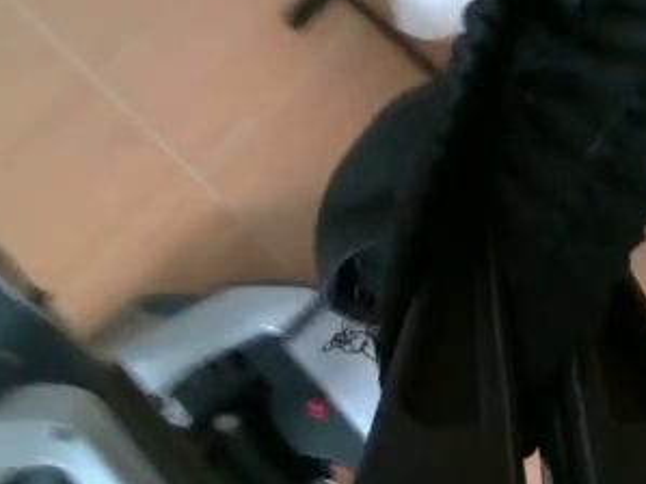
If I'm looking through this camera, how far away is the surface at 221,85?
1.46 meters
So how far is the surface at 61,22 from the surface at 310,169?
0.60 meters
From the camera, how far is the surface at 44,217?
1.45 meters
What's the z-distance of the surface at 61,22 from the camera?
1.54 meters
How far is the surface at 305,39 from where the picture was taken?
1.45 meters
How far away from the viewer does the surface at 310,169 sit?
1.39 meters
distance camera the surface at 150,169
1.44 meters
depth of the surface at 154,113
1.47 meters
